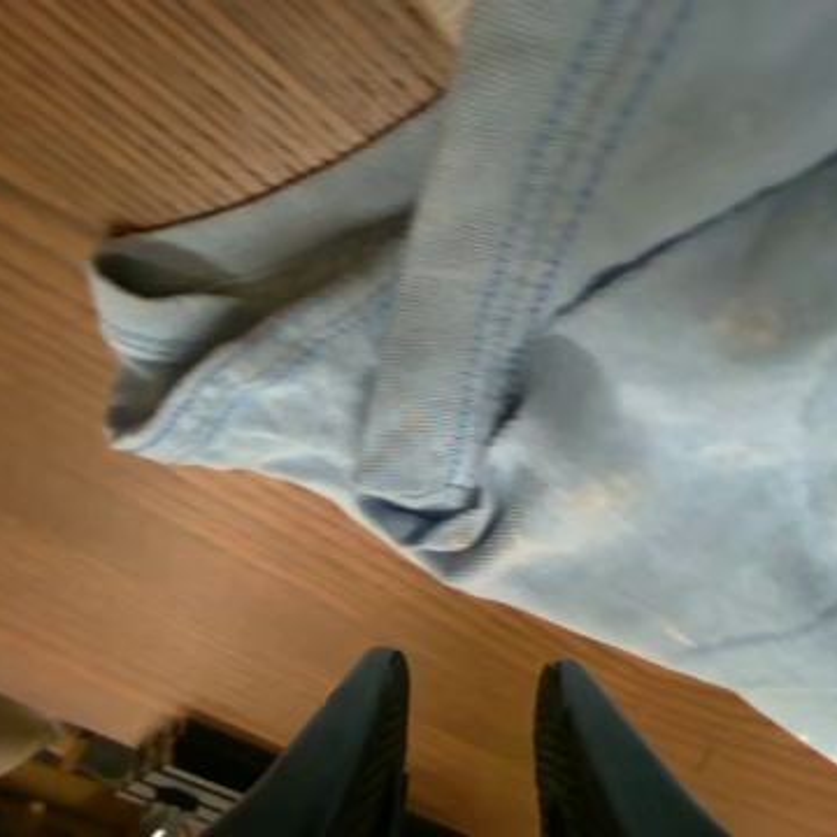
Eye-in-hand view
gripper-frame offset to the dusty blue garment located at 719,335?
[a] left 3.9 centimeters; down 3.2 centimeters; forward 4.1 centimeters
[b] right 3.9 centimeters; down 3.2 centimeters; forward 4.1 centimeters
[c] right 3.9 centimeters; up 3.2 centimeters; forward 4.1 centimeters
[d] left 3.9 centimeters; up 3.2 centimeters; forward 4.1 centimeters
[c]
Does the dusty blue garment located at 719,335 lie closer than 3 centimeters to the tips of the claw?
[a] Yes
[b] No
[b]
